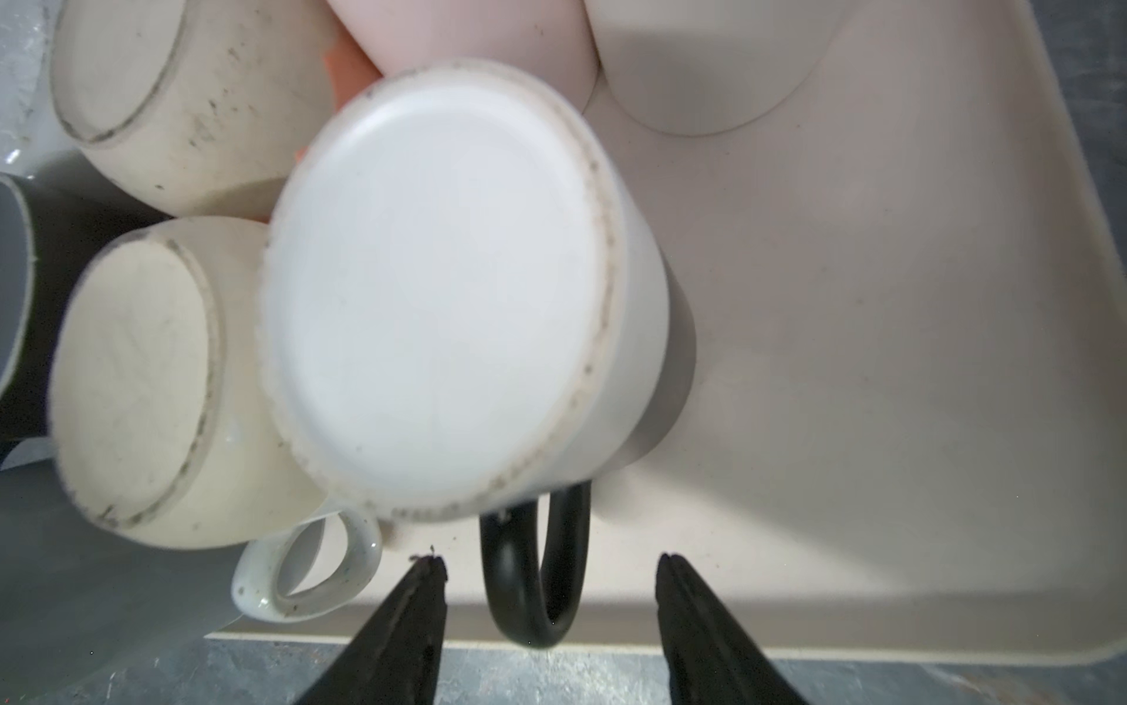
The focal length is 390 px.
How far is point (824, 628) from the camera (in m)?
0.120
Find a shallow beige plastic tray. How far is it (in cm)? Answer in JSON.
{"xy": [882, 480], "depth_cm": 12.1}
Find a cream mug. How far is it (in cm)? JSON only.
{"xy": [178, 468], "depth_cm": 8.7}
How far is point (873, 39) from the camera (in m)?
0.132
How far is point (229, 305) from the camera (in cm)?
9.0
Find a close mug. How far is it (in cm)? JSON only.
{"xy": [479, 356], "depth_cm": 5.6}
